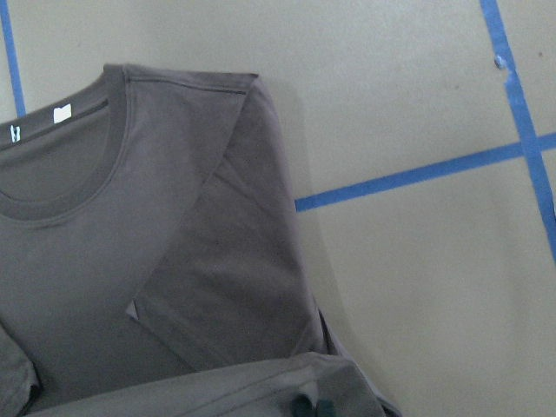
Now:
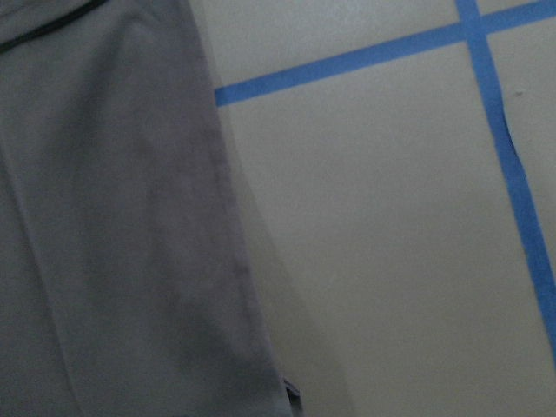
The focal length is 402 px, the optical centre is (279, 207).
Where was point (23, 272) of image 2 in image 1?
[198, 317]
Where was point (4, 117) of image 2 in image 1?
[181, 208]
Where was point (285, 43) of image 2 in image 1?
[384, 157]
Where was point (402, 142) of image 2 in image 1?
[475, 232]
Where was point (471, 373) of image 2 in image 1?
[527, 402]
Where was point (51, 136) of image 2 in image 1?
[215, 223]
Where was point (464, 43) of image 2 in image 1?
[523, 158]
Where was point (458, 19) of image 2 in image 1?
[518, 139]
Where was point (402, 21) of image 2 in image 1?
[474, 140]
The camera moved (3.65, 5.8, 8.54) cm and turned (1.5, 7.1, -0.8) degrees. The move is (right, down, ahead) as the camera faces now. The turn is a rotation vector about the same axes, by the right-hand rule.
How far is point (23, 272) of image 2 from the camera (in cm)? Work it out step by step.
In image 1: (198, 317)
Lens distortion: small
Without the rotation = (198, 317) rotated by (-1.5, -7.1, 0.8) degrees = (142, 331)
Shift in x = 142 − 23 = 119 px
Pixels from centre = 142 − 279 = -137 px
Depth = (focal length × move right − pixels from centre × move ahead) / shift = (402 × 3.65 − (-137) × 8.54) / 119 = (1467.3 − (-1169.98)) / 119 = 2637.28 / 119 = 22.2 cm
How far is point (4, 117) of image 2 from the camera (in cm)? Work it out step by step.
In image 1: (181, 208)
Lens distortion: small
Without the rotation = (181, 208) rotated by (-1.5, -7.1, 0.8) degrees = (126, 217)
Shift in x = 126 − 4 = 122 px
Pixels from centre = 126 − 279 = -153 px
Depth = (focal length × move right − pixels from centre × move ahead) / shift = (402 × 3.65 − (-153) × 8.54) / 122 = (1467.3 − (-1306.62)) / 122 = 2773.92 / 122 = 22.7 cm
